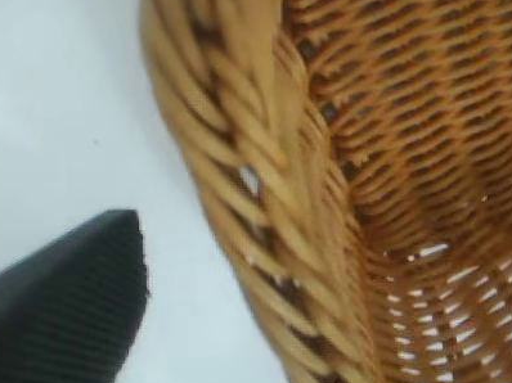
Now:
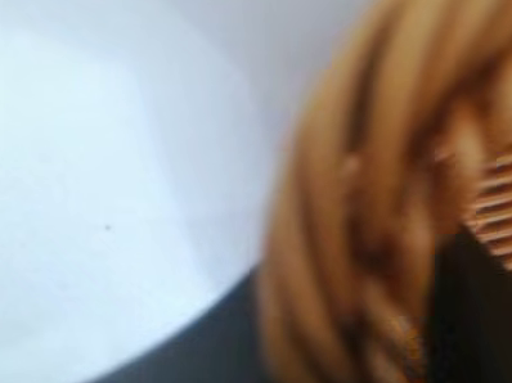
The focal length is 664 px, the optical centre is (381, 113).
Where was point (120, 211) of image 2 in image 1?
[105, 123]
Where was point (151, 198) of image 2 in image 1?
[128, 110]
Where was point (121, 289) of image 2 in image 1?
[119, 189]
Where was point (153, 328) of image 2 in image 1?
[152, 219]
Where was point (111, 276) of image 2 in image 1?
[109, 179]
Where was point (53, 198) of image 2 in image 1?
[50, 118]
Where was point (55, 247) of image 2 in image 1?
[60, 158]
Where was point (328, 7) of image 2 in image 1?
out of view
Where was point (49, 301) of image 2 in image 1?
[64, 204]
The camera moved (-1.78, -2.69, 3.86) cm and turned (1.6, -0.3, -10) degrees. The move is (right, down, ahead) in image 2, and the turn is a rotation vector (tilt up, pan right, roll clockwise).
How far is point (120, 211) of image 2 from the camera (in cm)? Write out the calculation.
Same point in image 1: (105, 123)
Lens distortion: small
Without the rotation = (105, 123) rotated by (-1.6, 0.3, 10) degrees = (110, 94)
Parallax in y = 94 - 211 = -117 px
Pixels from centre = 94 - 113 = -19 px
Depth = (focal length · move down - pixels from centre · move ahead) / parallax = (664 · (-2.69) - (-19) · 3.86) / (-117) = (-1786.16 - (-73.34)) / (-117) = -1712.82 / (-117) = 14.6 cm
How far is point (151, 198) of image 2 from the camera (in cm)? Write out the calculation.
Same point in image 1: (128, 110)
Lens distortion: small
Without the rotation = (128, 110) rotated by (-1.6, 0.3, 10) degrees = (135, 85)
Parallax in y = 85 - 198 = -113 px
Pixels from centre = 85 - 113 = -28 px
Depth = (focal length · move down - pixels from centre · move ahead) / parallax = (664 · (-2.69) - (-28) · 3.86) / (-113) = (-1786.16 - (-108.08)) / (-113) = -1678.08 / (-113) = 14.9 cm
